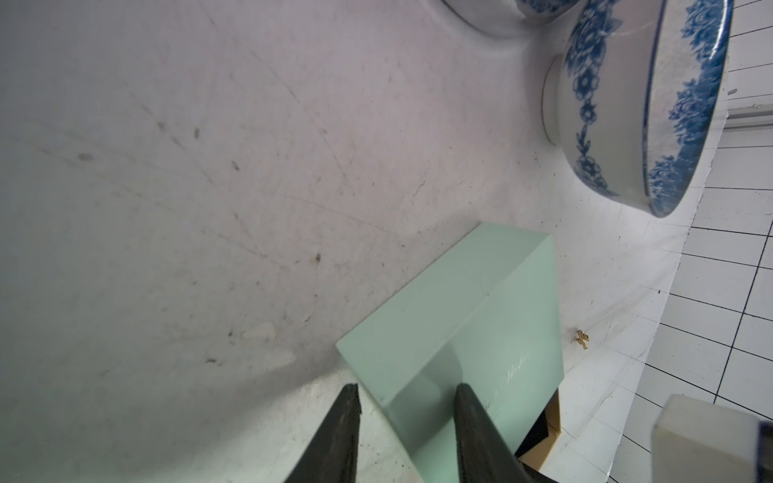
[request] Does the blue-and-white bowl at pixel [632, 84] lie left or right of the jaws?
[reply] Right
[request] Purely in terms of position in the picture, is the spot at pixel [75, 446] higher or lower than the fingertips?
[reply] Lower
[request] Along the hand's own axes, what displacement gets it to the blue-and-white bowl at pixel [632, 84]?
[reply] Right by 83 mm, up by 91 mm, forward by 45 mm
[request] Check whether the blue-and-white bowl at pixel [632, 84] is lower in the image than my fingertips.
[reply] No
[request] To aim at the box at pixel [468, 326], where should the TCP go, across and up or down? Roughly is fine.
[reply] Right by 25 mm, up by 24 mm
